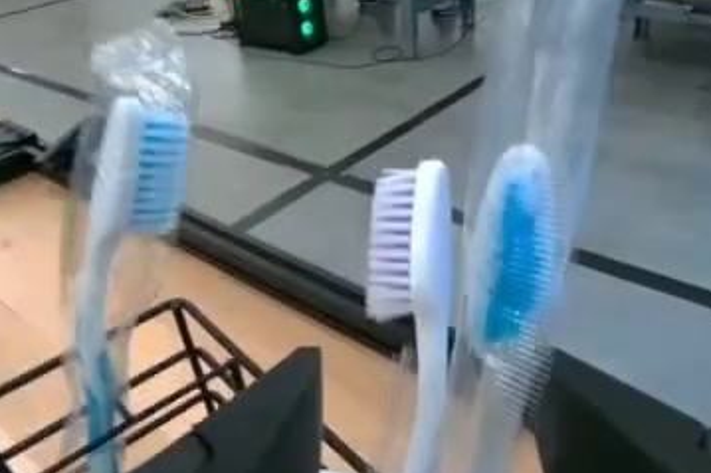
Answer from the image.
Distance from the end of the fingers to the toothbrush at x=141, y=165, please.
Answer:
Distance is 7.1 cm.
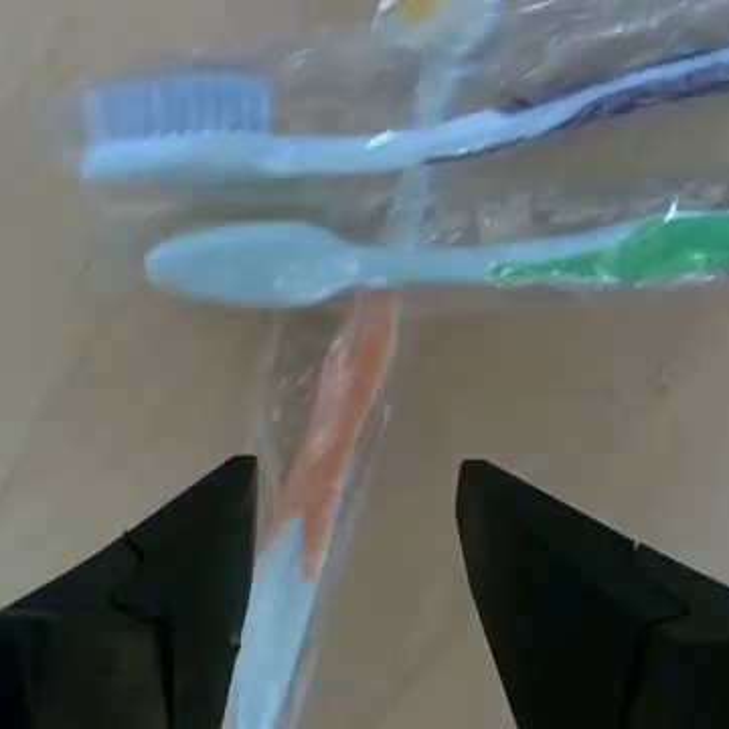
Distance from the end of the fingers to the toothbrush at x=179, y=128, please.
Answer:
Distance is 7.0 cm.
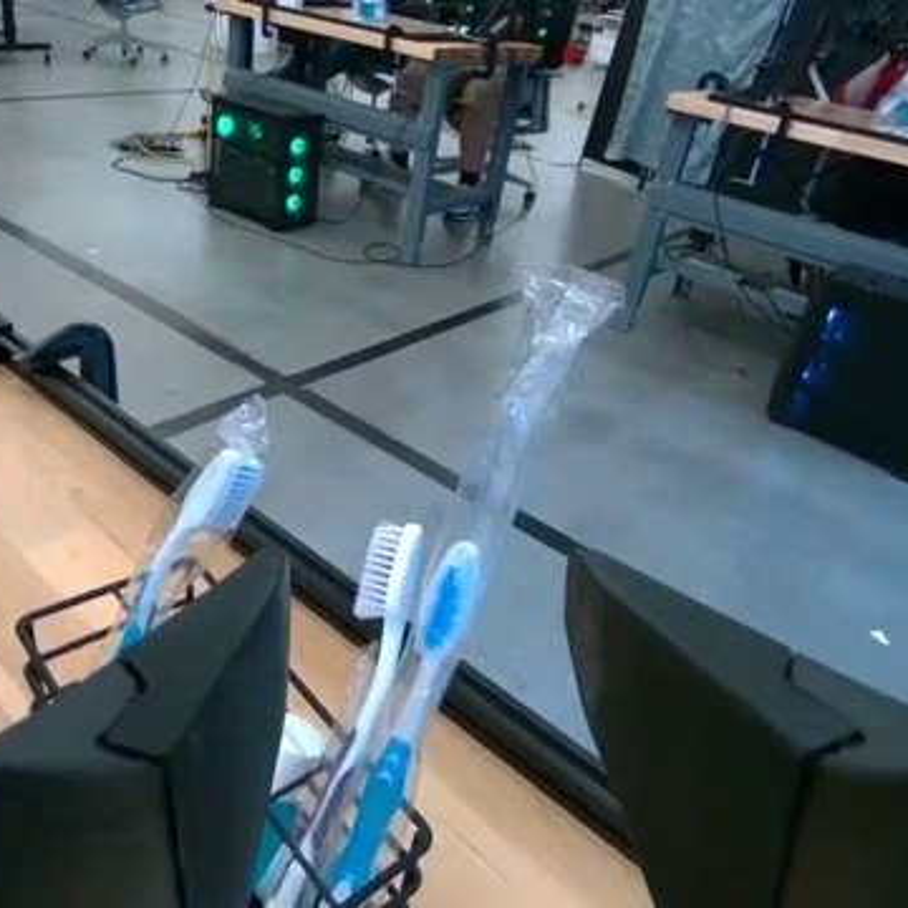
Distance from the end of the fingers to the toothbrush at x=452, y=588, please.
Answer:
Distance is 11.8 cm.
